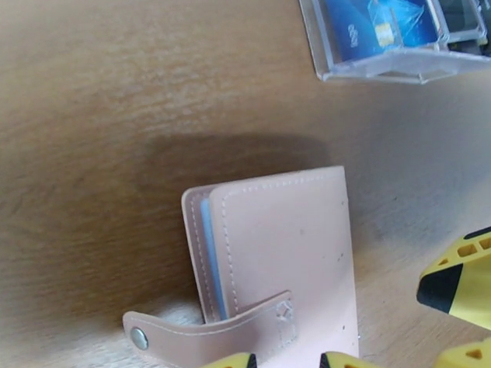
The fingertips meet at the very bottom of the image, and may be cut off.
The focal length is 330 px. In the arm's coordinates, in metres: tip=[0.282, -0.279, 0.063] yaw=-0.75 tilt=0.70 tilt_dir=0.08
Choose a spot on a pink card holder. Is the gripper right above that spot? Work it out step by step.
Pink card holder: pixel (280, 258)
Going straight down, the gripper lands at: (269, 335)
Offset right in the picture ≈ 0.012 m
Offset up in the picture ≈ 0.026 m
Picture right, in the arm's axes = (cos(yaw), sin(yaw)) = (cos(-0.75), sin(-0.75)) = (0.732, -0.682)
Picture up, in the arm's axes = (-sin(yaw), cos(yaw)) = (0.682, 0.732)
Move = offset right * picture right + offset up * picture up = 0.012 * (0.732, -0.682) + 0.026 * (0.682, 0.732) = (0.027, 0.011) m
Goal = tip + move = (0.282, -0.279) + (0.027, 0.011) = (0.309, -0.268) m
Length of the move = sqrt(0.027^2 + 0.011^2) = 0.029 m
Lined up (within 0.02 m)? 0.029 >= 0.02, so no
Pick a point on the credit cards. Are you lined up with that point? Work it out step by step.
Credit cards: pixel (377, 9)
Going straight down, the gripper lands at: (269, 335)
Offset right in the picture ≈ 0.058 m
Offset up in the picture ≈ 0.143 m
Picture right, in the arm's axes = (cos(yaw), sin(yaw)) = (cos(-0.75), sin(-0.75)) = (0.732, -0.682)
Picture up, in the arm's axes = (-sin(yaw), cos(yaw)) = (0.682, 0.732)
Move = offset right * picture right + offset up * picture up = 0.058 * (0.732, -0.682) + 0.143 * (0.682, 0.732) = (0.140, 0.065) m
Goal = tip + move = (0.282, -0.279) + (0.140, 0.065) = (0.422, -0.214) m
Length of the move = sqrt(0.140^2 + 0.065^2) = 0.154 m
Lined up (within 0.02 m)? 0.154 >= 0.02, so no
